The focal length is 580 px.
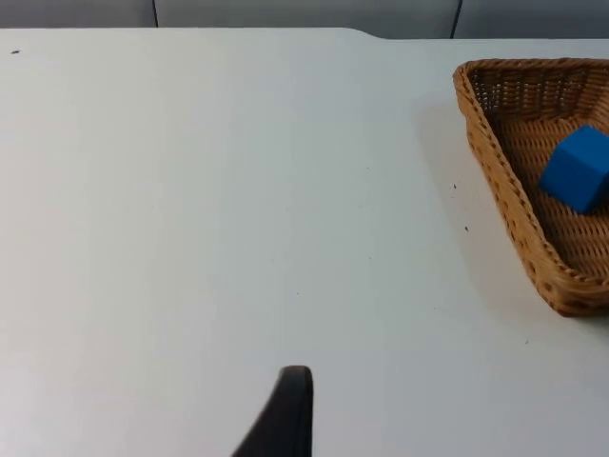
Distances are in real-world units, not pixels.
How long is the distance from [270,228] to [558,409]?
0.270 meters

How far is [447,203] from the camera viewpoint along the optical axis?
55.4cm

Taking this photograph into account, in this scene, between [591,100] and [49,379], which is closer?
[49,379]

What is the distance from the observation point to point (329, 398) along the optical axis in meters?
0.419

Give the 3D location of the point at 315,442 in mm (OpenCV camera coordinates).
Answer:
(5, 138, 398)

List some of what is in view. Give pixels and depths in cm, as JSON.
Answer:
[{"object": "basket", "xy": [495, 162], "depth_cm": 50.7}, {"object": "cube", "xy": [578, 168], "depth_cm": 51.3}]

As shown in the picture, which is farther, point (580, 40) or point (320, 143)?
point (580, 40)

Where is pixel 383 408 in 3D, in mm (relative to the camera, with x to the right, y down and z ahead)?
(53, 121, 416)

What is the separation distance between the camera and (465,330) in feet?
1.513

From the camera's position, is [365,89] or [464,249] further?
[365,89]

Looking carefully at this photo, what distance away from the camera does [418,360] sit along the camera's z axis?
0.442m

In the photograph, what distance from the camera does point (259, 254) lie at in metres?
0.503

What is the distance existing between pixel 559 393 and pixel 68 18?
728 millimetres

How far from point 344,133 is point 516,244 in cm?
21.5

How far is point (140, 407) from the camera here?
1.337 feet

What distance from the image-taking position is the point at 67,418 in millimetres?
400

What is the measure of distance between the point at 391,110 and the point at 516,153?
14.1cm

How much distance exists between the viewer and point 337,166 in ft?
1.912
